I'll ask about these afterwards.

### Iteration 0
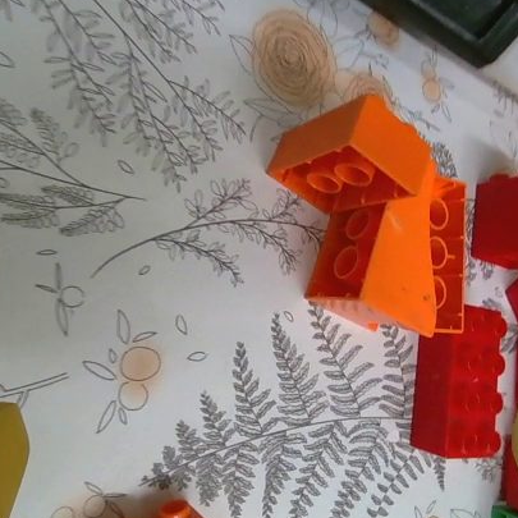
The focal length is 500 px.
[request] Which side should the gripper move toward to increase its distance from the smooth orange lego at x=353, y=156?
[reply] left
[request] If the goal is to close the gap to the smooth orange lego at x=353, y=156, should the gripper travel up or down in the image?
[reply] up
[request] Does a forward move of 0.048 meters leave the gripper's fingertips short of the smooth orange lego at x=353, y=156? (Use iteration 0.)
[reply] yes

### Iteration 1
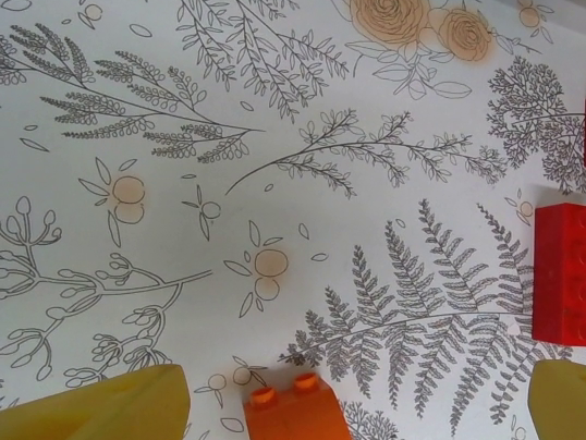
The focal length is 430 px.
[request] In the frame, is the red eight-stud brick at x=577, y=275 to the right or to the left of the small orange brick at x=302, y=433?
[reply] right
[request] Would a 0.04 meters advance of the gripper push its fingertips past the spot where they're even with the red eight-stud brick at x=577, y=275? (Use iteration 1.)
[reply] no
